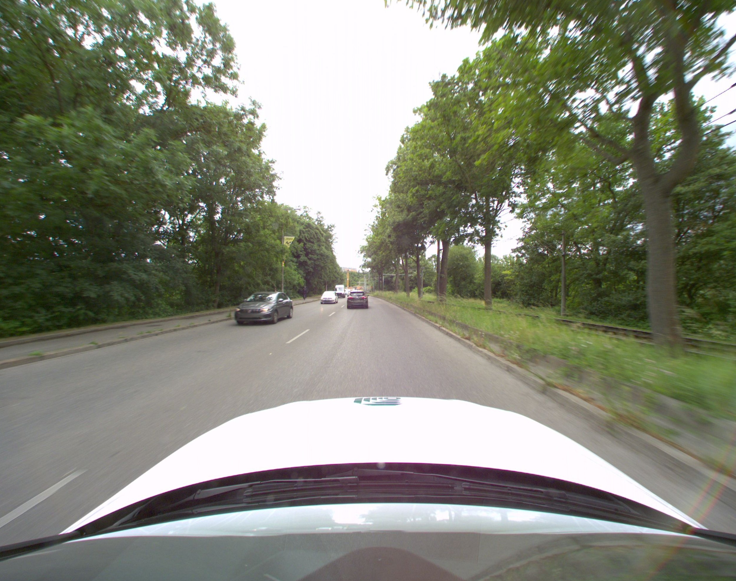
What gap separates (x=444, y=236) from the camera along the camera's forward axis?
45.7ft

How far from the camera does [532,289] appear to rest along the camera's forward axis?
33.3m

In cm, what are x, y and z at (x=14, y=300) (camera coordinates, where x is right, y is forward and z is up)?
(-1078, 899, -30)

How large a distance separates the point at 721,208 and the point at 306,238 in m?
46.2

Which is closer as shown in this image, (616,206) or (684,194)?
(684,194)

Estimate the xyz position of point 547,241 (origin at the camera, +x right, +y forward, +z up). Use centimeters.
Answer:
(1778, 2792, 478)

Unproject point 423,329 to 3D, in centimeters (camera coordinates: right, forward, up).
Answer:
(209, 1076, -144)

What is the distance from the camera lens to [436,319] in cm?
1166

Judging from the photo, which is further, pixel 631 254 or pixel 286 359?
pixel 631 254

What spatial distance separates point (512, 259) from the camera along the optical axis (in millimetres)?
40125

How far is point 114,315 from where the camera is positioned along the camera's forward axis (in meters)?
12.4

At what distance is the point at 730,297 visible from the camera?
13.8m

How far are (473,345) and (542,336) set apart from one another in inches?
67.6

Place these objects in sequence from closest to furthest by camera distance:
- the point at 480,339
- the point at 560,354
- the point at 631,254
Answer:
the point at 560,354
the point at 480,339
the point at 631,254

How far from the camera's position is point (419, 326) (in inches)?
456

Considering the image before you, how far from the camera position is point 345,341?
8.63 metres

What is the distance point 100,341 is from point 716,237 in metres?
25.8

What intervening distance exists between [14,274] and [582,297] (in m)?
32.2

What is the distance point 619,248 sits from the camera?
19.2 meters

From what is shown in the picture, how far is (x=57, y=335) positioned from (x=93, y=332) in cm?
83

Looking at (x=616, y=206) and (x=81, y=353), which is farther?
(x=616, y=206)

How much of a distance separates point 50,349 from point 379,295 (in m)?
50.3

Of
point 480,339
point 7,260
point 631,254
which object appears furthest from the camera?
point 631,254
